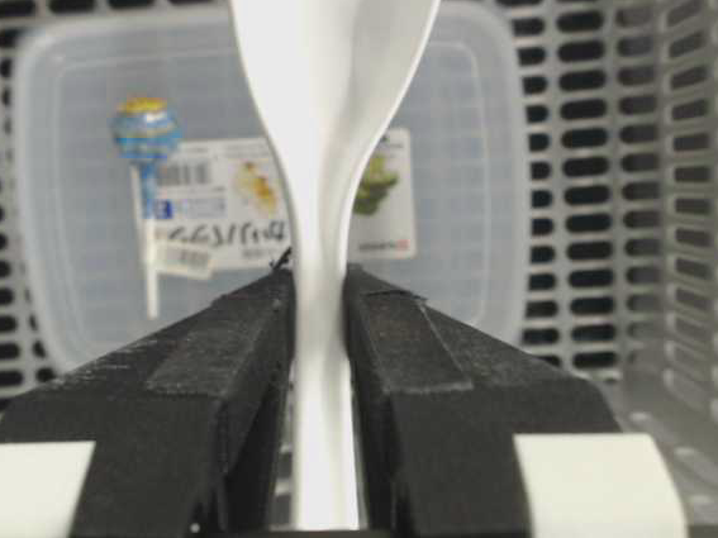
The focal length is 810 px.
1. Measure the straight-line distance from the box at pixel 85,184 to the surface at 413,232. Use mm.
Approximately 139 mm.
2. Find the depth of the surface at 532,141. Use mm.
421 mm or so.
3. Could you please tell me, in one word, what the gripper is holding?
Spoon
4. What's the camera-distance offset of the surface at 635,299 beyond the box at pixel 85,184? Use mm.
Roughly 101 mm.
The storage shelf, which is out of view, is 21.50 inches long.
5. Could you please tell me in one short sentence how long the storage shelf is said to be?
The storage shelf is said to be 21.50 inches long.
6. Tell me if the surface at 656,201 is beyond 1000 mm from the camera. Answer yes or no.
no
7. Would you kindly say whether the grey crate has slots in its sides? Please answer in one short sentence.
Yes, the grey crate has slots in its sides.
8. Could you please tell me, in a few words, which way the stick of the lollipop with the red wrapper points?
The wrapper is blue and yellow; its stick points down.
